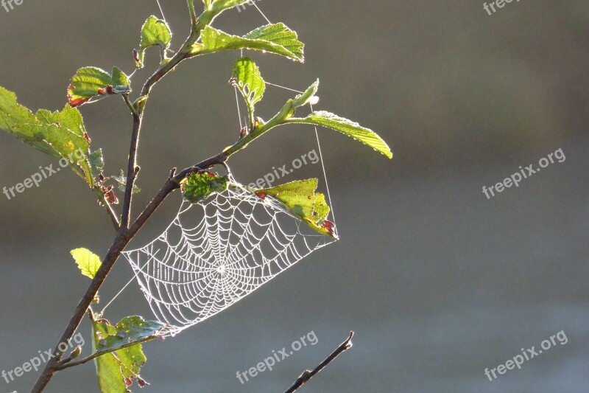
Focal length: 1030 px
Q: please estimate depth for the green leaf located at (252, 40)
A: 0.497 metres
